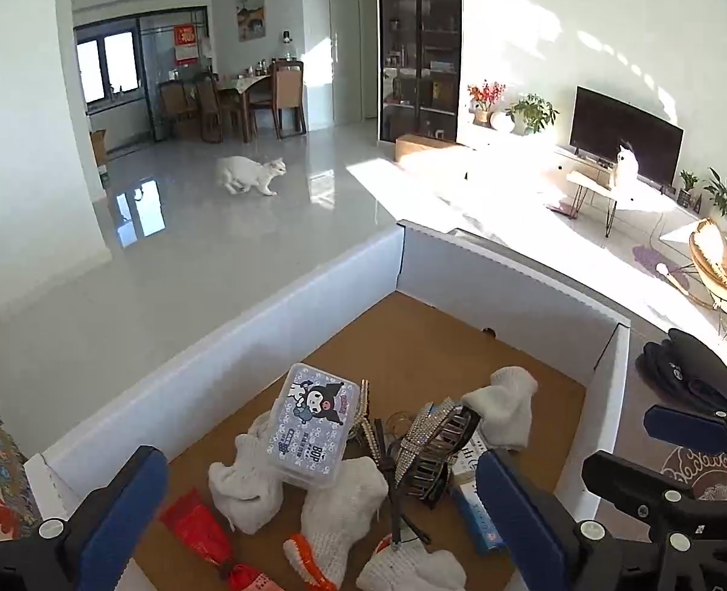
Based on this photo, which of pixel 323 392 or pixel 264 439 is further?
pixel 323 392

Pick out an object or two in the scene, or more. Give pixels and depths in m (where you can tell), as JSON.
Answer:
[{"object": "rhinestone hair clip", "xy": [438, 444], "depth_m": 0.258}, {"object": "clear plastic case", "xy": [313, 425]}, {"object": "white cat", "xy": [249, 173], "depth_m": 2.421}, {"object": "white cardboard box", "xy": [219, 348], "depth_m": 0.284}]

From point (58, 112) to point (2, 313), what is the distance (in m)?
1.006

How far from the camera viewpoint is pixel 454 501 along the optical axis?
26.5 cm

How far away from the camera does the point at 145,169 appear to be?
317.1cm

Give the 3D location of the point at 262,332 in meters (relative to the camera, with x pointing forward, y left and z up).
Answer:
(0.323, 0.091, -0.033)

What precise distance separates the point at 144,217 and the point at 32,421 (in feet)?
5.454

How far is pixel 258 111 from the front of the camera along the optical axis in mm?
3925

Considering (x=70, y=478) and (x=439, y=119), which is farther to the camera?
(x=439, y=119)

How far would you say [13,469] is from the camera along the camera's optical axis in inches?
17.34

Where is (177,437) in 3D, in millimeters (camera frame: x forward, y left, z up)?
(273, 159, -121)

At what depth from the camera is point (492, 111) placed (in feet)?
8.904

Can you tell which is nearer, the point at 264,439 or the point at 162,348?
the point at 264,439

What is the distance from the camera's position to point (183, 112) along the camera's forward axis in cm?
400.5

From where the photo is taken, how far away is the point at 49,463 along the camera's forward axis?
0.548 feet

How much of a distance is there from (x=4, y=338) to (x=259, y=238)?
1416mm

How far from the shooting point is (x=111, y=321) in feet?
4.117

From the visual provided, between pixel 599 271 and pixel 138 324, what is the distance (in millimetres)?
2264
